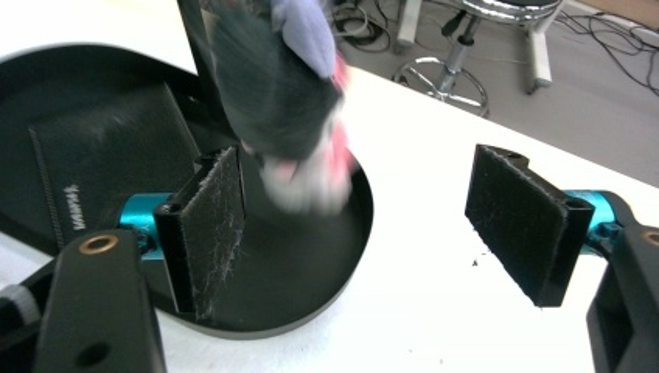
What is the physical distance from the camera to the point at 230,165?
0.339ft

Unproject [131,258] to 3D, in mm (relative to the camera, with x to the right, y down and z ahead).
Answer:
(-37, 14, 64)

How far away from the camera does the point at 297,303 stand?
0.20 m

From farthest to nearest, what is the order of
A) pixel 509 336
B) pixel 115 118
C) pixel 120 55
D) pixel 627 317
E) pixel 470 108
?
pixel 470 108 > pixel 120 55 > pixel 115 118 > pixel 509 336 > pixel 627 317

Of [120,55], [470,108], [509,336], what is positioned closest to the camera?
[509,336]

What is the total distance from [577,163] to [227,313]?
0.32m

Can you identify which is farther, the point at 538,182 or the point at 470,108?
the point at 470,108

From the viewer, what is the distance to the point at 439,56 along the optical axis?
1.32 metres

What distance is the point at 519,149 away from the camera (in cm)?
31.0

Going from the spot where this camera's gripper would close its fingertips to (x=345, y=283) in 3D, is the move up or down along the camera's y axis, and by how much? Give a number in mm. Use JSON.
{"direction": "down", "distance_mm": 46}

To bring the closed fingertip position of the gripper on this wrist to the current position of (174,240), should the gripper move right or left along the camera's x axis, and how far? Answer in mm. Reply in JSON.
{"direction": "left", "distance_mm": 42}

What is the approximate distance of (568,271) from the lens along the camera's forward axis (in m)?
0.08

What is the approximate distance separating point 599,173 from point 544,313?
0.535ft

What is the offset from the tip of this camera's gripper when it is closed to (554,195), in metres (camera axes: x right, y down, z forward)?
(0.044, -0.006, -0.034)

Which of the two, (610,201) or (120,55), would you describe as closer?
(610,201)

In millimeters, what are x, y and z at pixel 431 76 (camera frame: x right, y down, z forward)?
(374, -401, 1221)

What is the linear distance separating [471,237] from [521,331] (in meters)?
0.07

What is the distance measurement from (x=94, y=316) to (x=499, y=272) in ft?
0.79

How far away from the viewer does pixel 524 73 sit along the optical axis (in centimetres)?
136.2

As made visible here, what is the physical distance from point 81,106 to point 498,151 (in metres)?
0.27

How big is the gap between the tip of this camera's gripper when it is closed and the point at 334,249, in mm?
115

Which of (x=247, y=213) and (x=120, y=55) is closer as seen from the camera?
(x=247, y=213)

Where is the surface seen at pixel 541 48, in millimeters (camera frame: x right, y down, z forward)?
(870, -564, 1363)

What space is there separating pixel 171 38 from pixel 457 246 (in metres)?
0.32

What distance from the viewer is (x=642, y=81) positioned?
1441 mm

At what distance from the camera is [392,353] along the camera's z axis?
0.647ft

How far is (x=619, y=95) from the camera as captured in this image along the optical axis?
1369 millimetres
